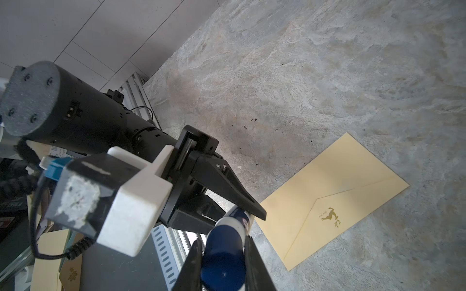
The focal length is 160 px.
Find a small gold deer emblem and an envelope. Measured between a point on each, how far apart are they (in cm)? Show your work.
Small gold deer emblem: pixel (332, 213), depth ≈ 27.0 cm
Envelope: pixel (343, 185), depth ≈ 27.3 cm
Gap across the image ≈ 4.8 cm
Depth gap = 27.3 − 27.0 = 0.3 cm
Total distance = √(gap across the image² + depth gap²) = √(4.8² + 0.3²) = 4.8 cm
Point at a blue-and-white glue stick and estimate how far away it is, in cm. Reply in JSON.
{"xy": [224, 268], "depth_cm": 8.2}
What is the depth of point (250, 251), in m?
0.081
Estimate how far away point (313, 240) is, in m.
0.272
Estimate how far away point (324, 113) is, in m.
0.310
